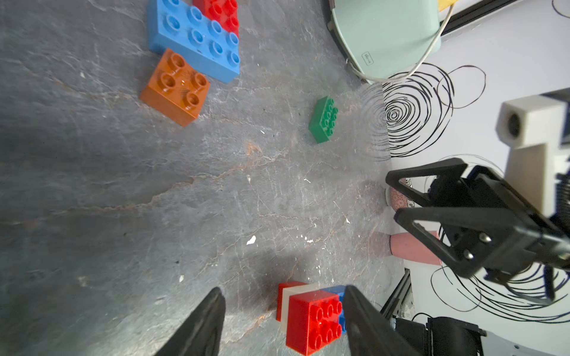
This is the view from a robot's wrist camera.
From the fingertips, how far forward (along the gripper axis) is the orange square brick seen at 175,93 in cm?
Answer:
About 7.5 cm
From the fingertips, how far forward (along the gripper axis) is the green brick seen at 321,125 in cm?
Answer:
About 22.0 cm
From the fingertips, how far forward (along the gripper axis) is the blue brick seen at 183,31 in cm?
Answer:
About 10.4 cm
Wrist camera view: which way, up or down, to aim the gripper at the orange square brick seen at 175,93?
Answer:
Up
Check whether the end effector's approach axis comes within 3 cm of the green brick seen at 321,125. True or false?
Answer:
False
How much should the hand move up or down, in its own frame, to line up with the blue brick seen at 183,31 in cm?
Answer:
11.2 cm up
quick check: the blue brick seen at 183,31 left or right of the tool tip
Answer:
Left
What left-right shift would put the TCP in line with the orange square brick seen at 175,93 in cm?
Answer:
6.9 cm to the left
